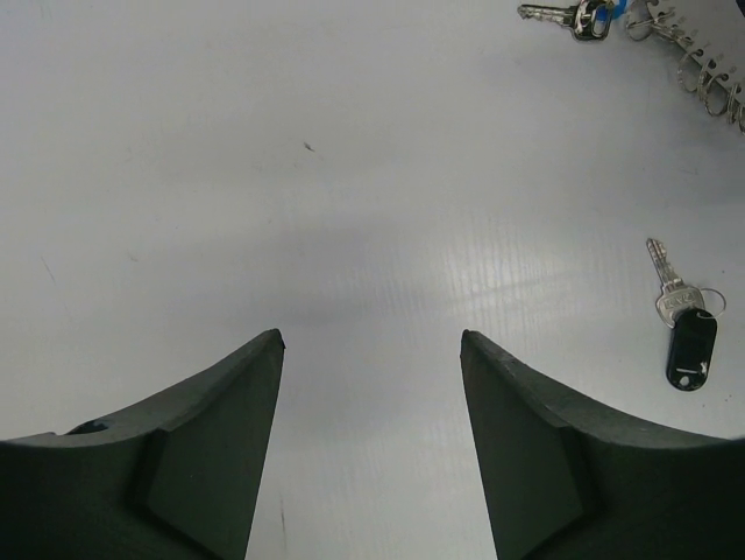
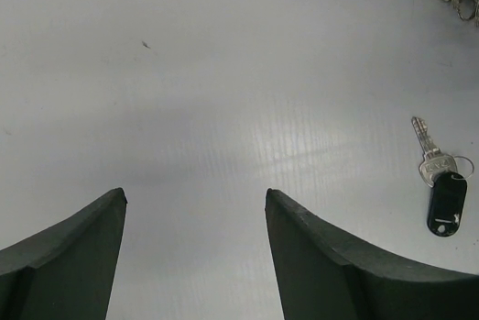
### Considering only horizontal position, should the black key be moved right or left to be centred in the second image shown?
left

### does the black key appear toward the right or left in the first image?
right

